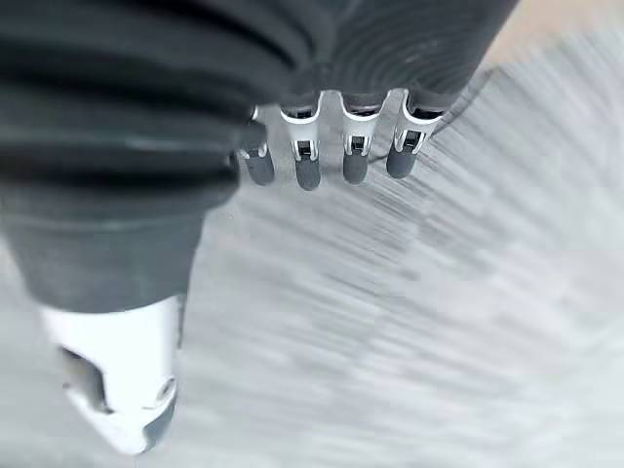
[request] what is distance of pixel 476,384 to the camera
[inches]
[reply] 40.4 inches.
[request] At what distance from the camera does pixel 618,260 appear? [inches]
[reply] 41.2 inches.
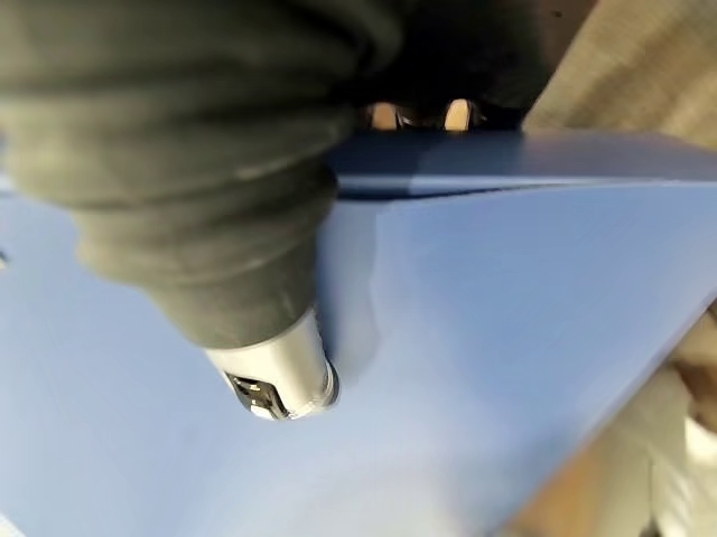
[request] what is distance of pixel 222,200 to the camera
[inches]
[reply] 3.3 inches.
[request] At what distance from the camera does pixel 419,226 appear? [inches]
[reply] 4.2 inches.
